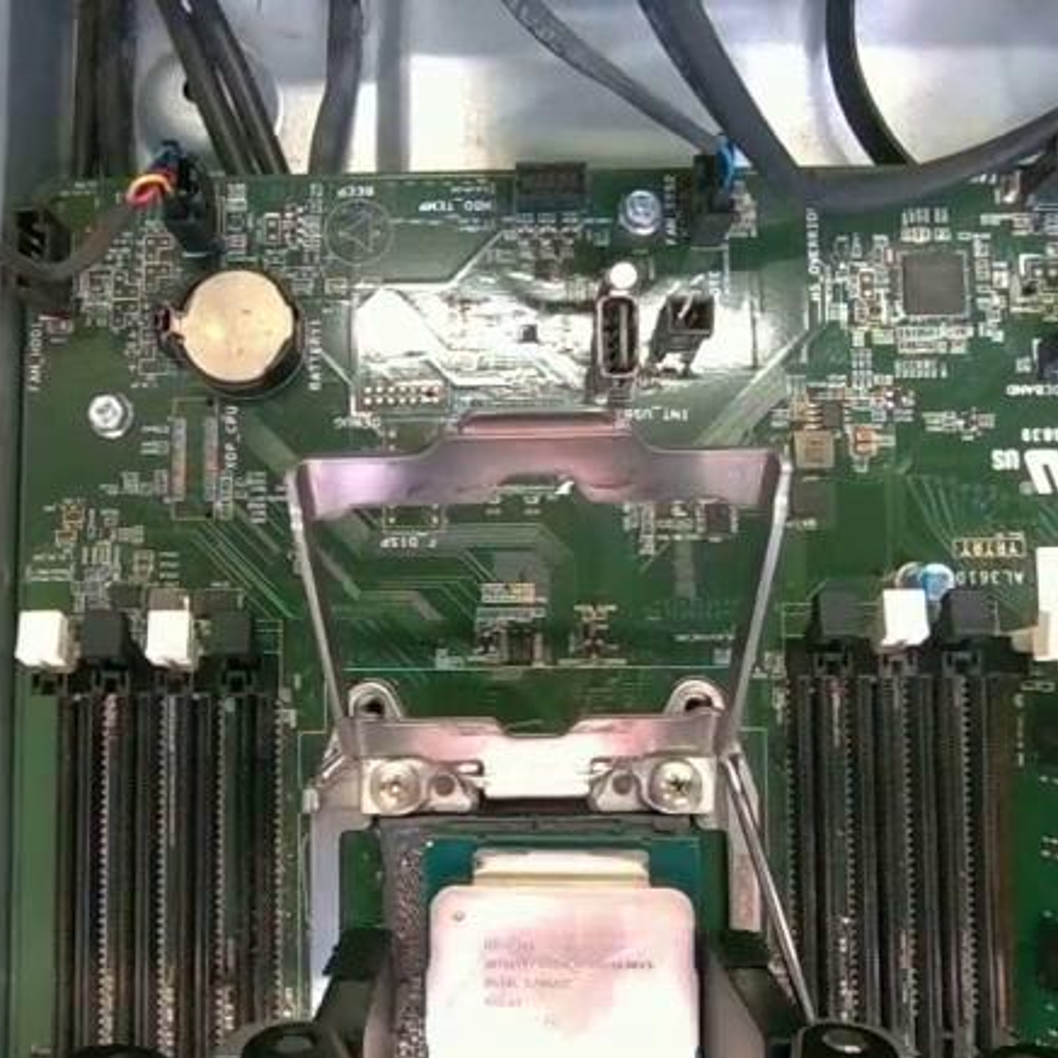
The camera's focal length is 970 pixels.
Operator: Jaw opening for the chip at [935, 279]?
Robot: ~12 millimetres.
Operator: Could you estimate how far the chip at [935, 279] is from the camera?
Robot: ~169 millimetres.
